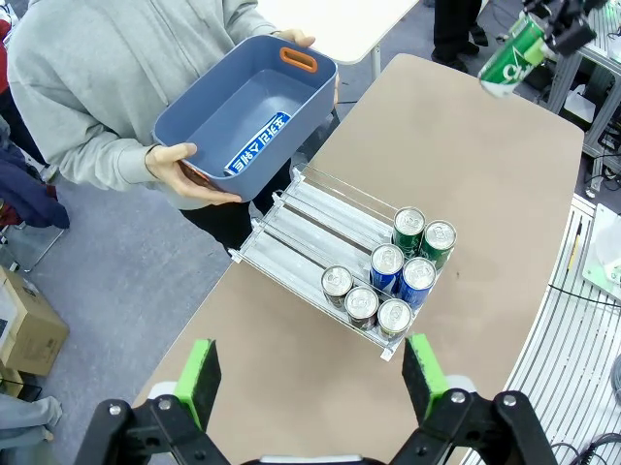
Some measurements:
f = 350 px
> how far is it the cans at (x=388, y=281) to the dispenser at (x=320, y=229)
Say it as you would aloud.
Twenty-two centimetres.
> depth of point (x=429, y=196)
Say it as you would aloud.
Seventy-two centimetres.
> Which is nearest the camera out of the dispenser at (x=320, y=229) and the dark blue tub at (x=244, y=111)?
The dark blue tub.
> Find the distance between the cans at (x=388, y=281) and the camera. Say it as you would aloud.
Fifty-five centimetres.
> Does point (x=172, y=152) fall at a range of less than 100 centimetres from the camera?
Yes.
